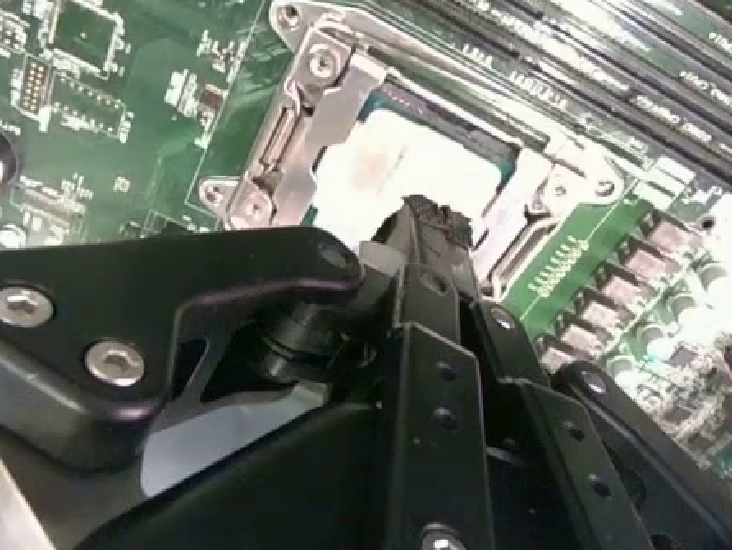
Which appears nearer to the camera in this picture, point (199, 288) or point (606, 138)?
point (199, 288)

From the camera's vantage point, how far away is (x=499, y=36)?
6.09 inches

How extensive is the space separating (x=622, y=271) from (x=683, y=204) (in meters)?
0.025

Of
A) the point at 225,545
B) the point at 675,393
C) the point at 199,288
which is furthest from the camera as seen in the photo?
the point at 675,393

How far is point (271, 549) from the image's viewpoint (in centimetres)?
6.3

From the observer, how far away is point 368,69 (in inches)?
6.22

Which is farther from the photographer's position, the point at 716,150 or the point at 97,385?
the point at 716,150

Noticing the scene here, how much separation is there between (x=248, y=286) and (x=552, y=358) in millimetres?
136

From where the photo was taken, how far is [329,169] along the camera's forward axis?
0.173 m

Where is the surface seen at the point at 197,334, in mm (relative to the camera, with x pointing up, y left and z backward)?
(-8, 23, -88)

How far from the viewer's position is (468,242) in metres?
0.149

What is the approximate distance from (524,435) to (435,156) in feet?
0.302

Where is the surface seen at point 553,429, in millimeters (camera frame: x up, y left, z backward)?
(-21, -26, -90)

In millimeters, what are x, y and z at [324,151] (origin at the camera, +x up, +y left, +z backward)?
(32, 11, -171)

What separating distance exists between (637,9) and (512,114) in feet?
0.120

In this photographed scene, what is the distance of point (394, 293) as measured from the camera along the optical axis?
11.4 cm

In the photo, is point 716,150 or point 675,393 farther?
point 675,393

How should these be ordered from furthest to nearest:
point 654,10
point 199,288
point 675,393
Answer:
point 675,393 → point 654,10 → point 199,288

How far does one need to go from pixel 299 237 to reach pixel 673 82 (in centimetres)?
10.6

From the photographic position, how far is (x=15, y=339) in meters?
0.066

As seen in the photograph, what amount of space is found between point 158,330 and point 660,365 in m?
0.179

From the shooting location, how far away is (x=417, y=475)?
7.0 cm

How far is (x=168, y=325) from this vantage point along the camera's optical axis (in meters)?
0.078
